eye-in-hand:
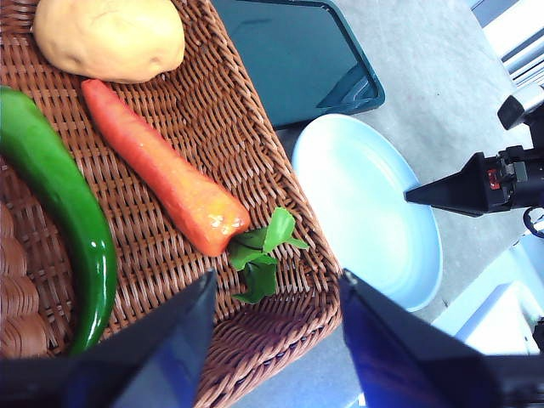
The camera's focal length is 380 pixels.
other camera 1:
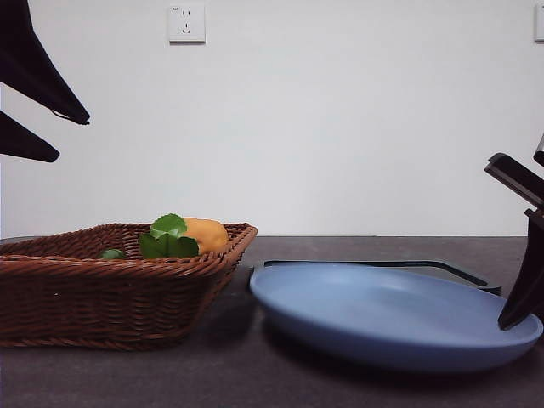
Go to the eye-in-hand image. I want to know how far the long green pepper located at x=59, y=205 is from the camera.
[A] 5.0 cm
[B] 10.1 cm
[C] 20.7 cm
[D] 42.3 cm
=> C
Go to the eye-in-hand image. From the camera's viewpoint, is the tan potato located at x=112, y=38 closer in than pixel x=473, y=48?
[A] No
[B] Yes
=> B
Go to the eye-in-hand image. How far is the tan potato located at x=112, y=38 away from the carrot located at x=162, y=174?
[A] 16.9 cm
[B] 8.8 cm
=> B
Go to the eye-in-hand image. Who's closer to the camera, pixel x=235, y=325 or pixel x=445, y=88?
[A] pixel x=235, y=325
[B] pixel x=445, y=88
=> A
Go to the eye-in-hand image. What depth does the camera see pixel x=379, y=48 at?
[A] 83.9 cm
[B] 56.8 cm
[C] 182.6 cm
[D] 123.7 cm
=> B
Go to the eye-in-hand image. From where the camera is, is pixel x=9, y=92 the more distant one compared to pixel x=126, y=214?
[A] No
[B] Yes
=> A
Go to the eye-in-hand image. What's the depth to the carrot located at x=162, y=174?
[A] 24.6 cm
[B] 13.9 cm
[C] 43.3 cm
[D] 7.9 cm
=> A
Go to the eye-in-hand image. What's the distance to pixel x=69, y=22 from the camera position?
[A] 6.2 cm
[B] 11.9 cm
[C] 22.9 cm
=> C
